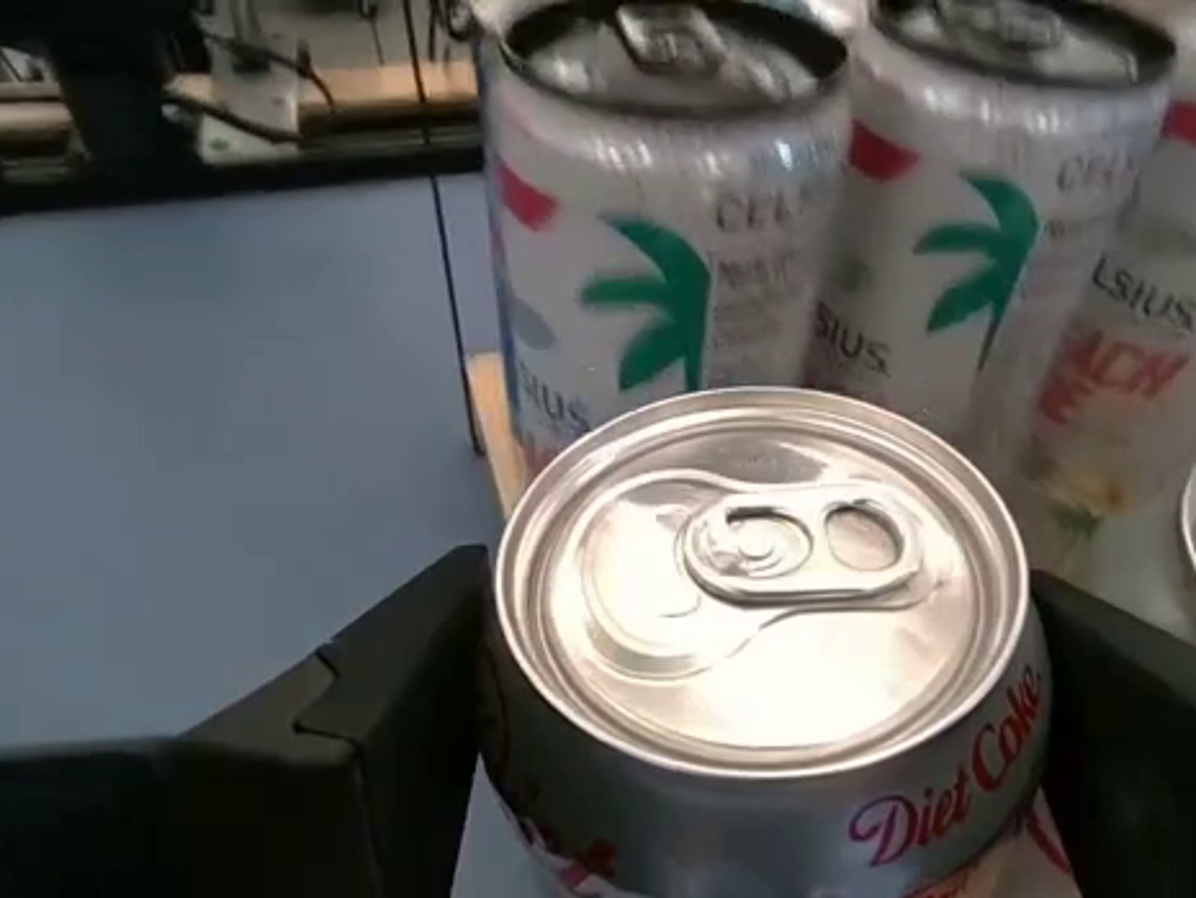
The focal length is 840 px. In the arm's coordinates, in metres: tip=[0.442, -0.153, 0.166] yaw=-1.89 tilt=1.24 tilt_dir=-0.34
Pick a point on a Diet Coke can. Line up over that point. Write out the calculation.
Diet Coke can: at (760, 654)
Spot straight below the gripper: (766, 609)
Offset right in the picture ≈ -0.004 m
Offset up in the picture ≈ -0.022 m
Picture right, in the arm's axes = (cos(yaw), sin(yaw)) = (cos(-1.89), sin(-1.89)) = (-0.314, -0.949)
Picture up, in the arm's axes = (-sin(yaw), cos(yaw)) = (0.949, -0.314)
Move = offset right × picture right + offset up × picture up = -0.004 × (-0.314, -0.949) + (-0.022) × (0.949, -0.314) = (-0.020, 0.011) m
New position = tip + move = (0.442, -0.153) + (-0.020, 0.011) = (0.422, -0.142) m
Distance to move = √((-0.020)² + 0.011²) = 0.023 m
Lined up already (within 0.02 m)? 0.023 ≥ 0.02, so no
